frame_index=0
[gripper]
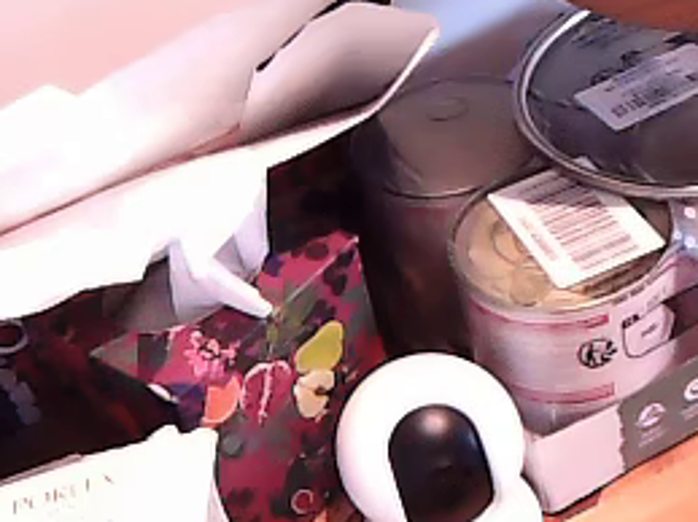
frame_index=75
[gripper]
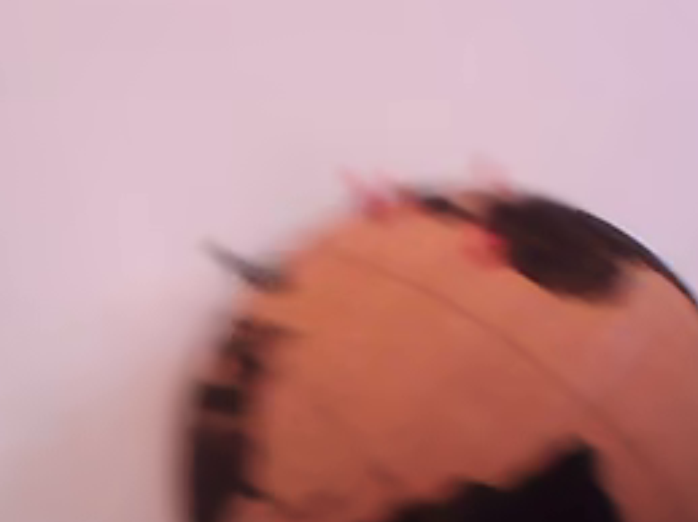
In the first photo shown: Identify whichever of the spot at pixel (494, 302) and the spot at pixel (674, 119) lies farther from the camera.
the spot at pixel (674, 119)
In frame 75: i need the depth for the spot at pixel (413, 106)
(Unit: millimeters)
It's roughly 689 mm from the lens.
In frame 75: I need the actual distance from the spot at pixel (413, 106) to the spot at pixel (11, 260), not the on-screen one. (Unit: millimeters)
Around 236 mm.
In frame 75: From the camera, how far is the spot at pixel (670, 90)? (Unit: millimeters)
Looks like 793 mm.
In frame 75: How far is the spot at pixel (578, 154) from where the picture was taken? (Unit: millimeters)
I'd estimate 750 mm.
